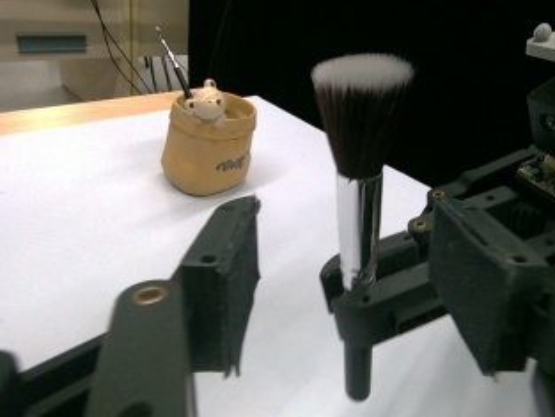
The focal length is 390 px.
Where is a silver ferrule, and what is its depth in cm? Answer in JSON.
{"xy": [359, 190], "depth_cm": 11.4}
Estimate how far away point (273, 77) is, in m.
1.234
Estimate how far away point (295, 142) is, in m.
0.509
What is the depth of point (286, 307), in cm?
27.7
